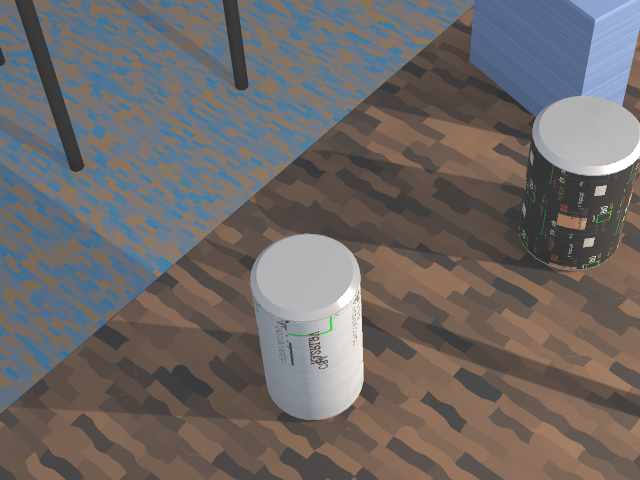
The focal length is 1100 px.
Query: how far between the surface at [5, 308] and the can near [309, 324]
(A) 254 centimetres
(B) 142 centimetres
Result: (B)
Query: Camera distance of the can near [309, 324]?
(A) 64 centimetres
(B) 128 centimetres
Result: (A)
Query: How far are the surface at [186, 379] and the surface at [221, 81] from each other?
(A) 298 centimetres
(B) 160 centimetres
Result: (B)
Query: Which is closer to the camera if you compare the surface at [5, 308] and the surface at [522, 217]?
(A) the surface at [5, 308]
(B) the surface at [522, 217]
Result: (B)
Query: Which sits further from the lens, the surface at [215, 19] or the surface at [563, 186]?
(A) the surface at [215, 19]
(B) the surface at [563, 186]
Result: (A)
